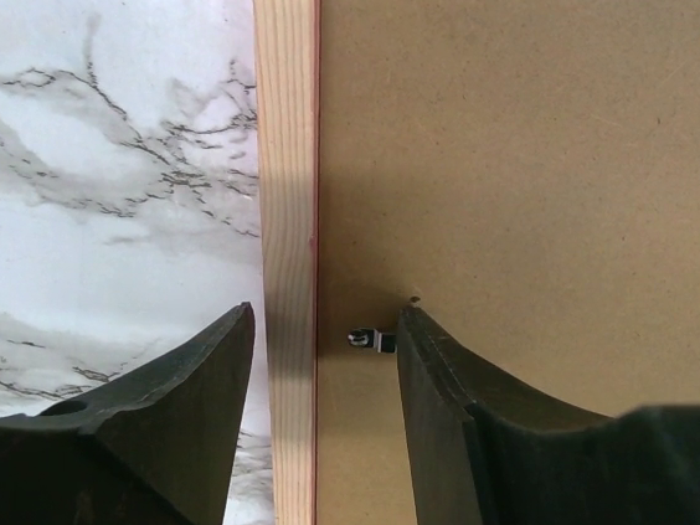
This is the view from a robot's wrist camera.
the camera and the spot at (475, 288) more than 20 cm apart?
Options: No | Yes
No
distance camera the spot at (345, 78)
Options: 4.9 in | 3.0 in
4.9 in
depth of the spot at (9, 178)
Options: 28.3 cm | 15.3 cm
15.3 cm
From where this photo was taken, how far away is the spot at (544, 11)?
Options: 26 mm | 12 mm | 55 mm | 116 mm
116 mm
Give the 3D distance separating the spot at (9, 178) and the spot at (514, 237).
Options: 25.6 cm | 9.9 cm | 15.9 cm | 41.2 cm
15.9 cm
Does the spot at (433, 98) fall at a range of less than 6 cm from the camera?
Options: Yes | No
No
